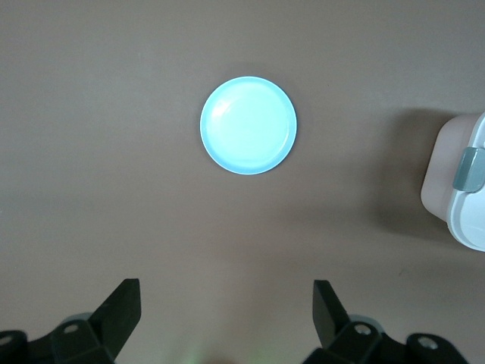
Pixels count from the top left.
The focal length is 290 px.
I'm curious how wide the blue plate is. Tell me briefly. That'd be about 7.3 inches.
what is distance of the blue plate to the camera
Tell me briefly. 22.5 inches.
